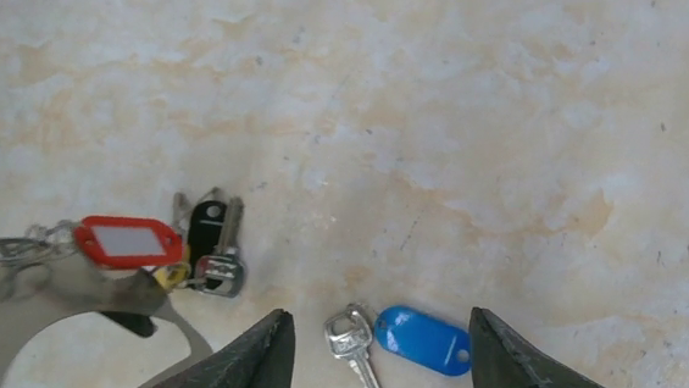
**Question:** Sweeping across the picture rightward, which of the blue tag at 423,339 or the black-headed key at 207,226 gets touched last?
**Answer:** the blue tag

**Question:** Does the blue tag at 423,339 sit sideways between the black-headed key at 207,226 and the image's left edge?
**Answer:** no

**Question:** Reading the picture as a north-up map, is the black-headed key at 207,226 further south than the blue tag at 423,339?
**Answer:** no

